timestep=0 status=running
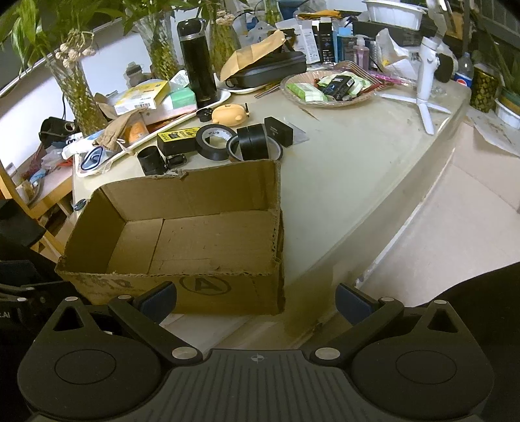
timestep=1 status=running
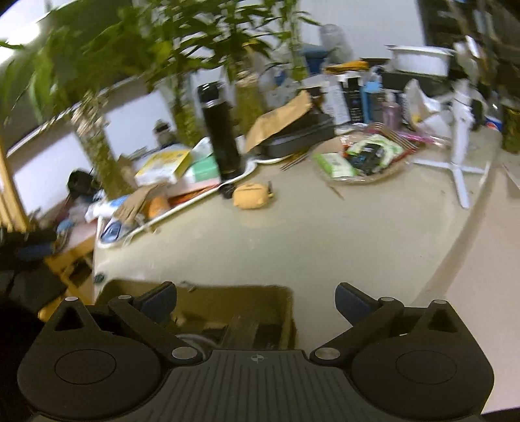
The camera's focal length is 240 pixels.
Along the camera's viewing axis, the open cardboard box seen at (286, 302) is 20.5 centimetres out.
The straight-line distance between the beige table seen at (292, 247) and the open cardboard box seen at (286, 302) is 16.3 centimetres.
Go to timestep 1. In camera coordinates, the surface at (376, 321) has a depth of 7.1 centimetres.
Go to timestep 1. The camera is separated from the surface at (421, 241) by 30.1 centimetres.
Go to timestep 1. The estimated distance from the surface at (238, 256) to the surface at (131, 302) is 28.6 centimetres.
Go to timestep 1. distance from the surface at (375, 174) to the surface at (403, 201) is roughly 9.2 centimetres
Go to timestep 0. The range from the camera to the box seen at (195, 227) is 28.7 centimetres.
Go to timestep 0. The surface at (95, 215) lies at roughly 25.3 centimetres from the camera.
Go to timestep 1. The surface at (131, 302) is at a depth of 8.8 centimetres.
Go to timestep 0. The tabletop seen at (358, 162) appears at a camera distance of 34.1 centimetres.
